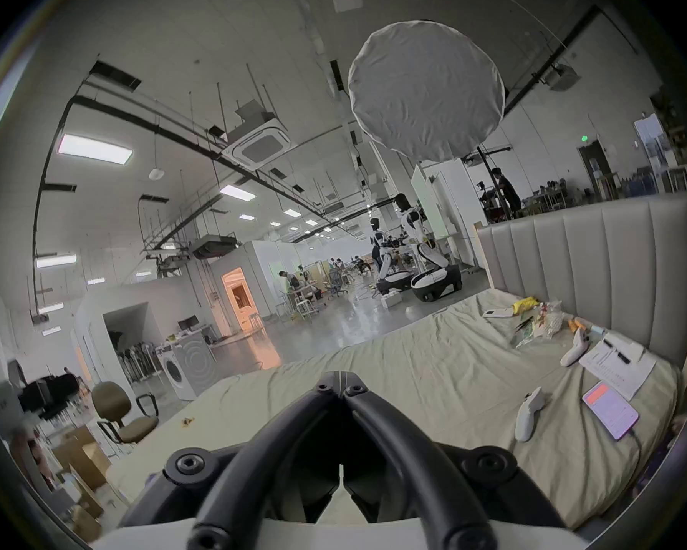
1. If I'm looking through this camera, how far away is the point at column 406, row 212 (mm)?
Approximately 2891 millimeters.
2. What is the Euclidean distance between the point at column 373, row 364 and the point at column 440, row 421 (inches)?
Roughly 18.6 inches in a straight line.
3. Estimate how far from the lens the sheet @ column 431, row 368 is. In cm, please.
Somewhere near 67.5 centimeters.
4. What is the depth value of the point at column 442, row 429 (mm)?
Looks like 401 millimeters.
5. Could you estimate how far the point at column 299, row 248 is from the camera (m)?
It's roughly 7.495 meters from the lens.
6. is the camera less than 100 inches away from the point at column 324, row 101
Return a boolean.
False
